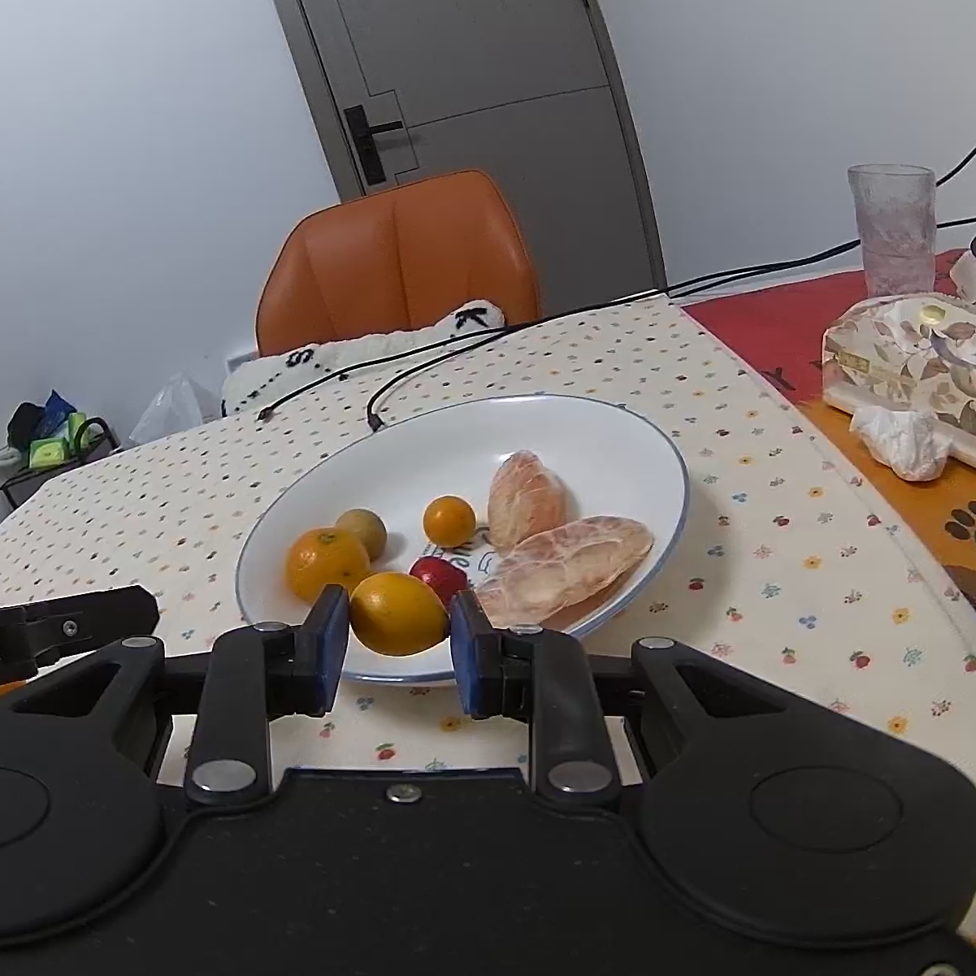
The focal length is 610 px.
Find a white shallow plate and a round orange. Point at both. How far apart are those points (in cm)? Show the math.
White shallow plate: at (613, 460), depth ≈ 28.0 cm
Round orange: at (325, 556), depth ≈ 26.1 cm
Difference in the image plane ≈ 14.1 cm
Depth difference = 28.0 − 26.1 = 1.9 cm
Straight-line distance = √(difference in the image plane² + depth difference²) = √(14.1² + 1.9²) = 14.2 cm
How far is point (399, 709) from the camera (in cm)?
21.9
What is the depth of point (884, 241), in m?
0.320
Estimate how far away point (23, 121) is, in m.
1.438
